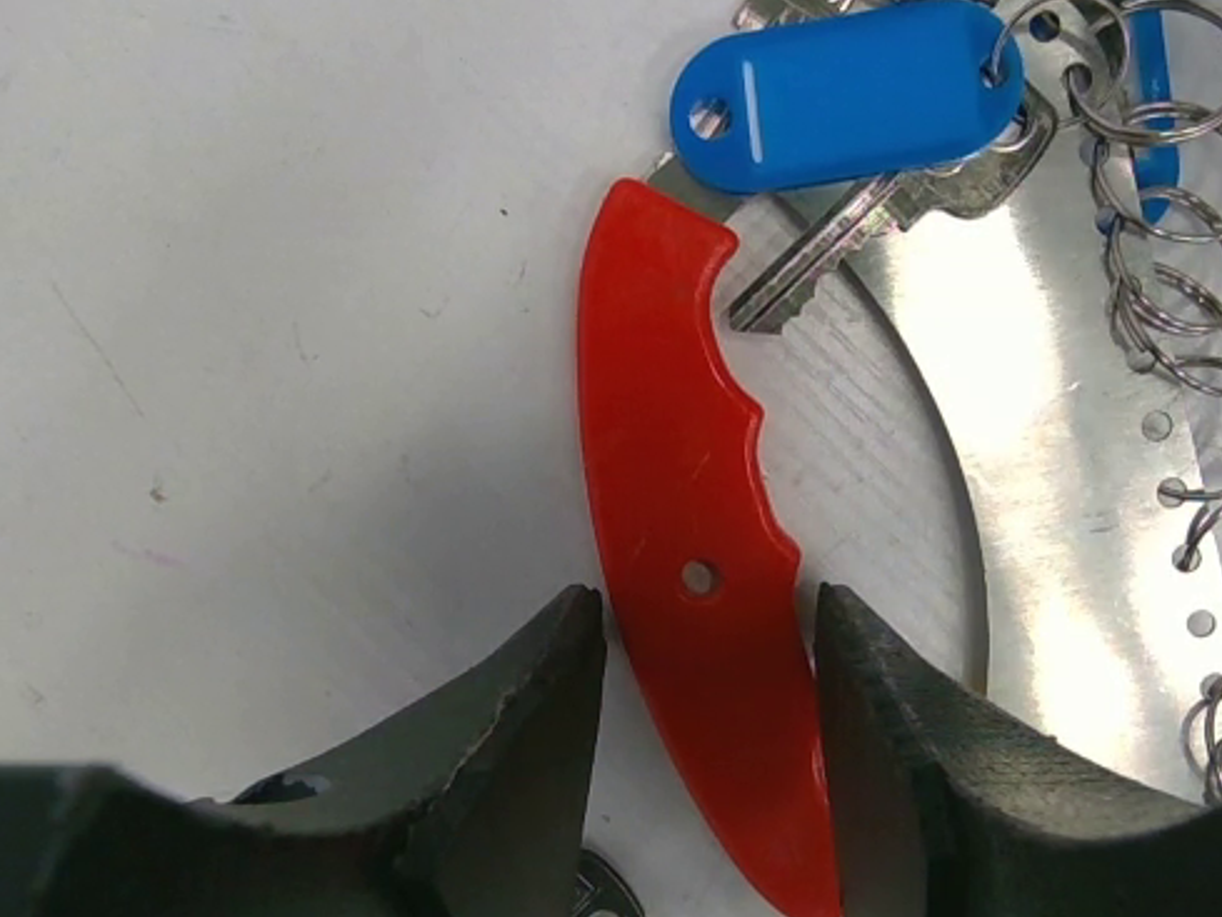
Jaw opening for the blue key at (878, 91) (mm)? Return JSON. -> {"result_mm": 21}
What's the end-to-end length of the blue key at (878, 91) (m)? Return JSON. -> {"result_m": 0.049}
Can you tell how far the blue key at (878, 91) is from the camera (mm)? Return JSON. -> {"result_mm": 135}
